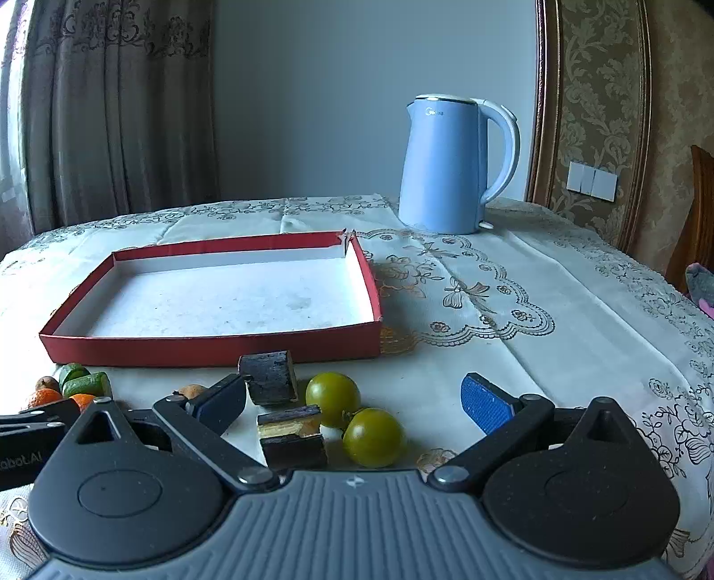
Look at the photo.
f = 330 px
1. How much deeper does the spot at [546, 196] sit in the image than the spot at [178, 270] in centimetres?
48.7 cm
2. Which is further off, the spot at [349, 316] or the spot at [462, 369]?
The spot at [349, 316]
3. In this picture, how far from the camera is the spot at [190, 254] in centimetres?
37.7 cm
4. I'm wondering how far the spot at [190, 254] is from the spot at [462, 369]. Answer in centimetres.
33.4 cm
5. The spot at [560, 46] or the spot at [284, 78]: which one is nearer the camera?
The spot at [560, 46]
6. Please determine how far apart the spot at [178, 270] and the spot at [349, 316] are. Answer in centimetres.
23.1 cm
